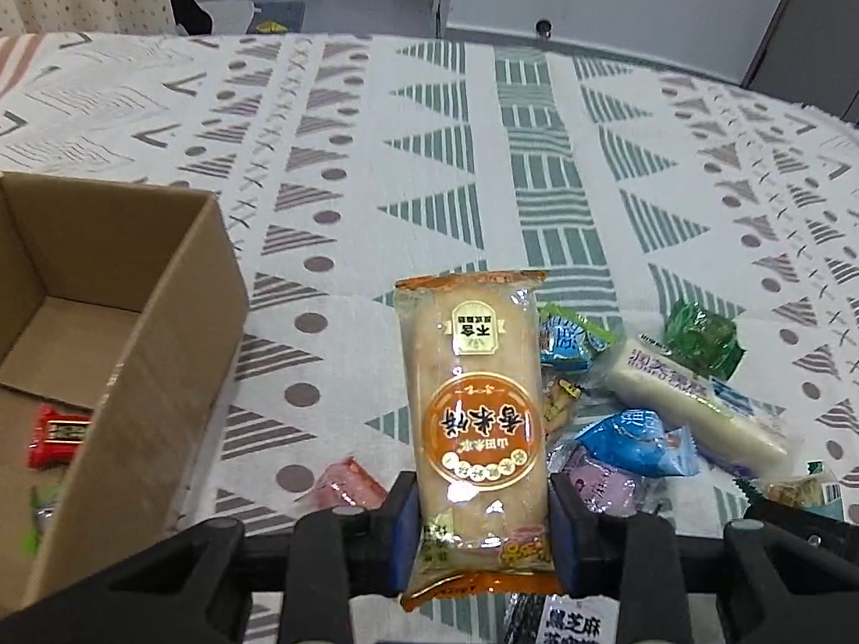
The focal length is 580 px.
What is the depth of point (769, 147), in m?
0.533
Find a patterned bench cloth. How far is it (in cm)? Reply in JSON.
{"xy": [414, 140], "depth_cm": 45.3}
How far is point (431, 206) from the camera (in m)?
0.405
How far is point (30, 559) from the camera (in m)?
0.203
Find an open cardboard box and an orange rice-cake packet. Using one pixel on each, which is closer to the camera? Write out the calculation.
Open cardboard box: pixel (179, 327), depth ~ 21.8 cm
Orange rice-cake packet: pixel (472, 405), depth ~ 14.9 cm
Compare the depths: 14.9 < 21.8
Answer: orange rice-cake packet
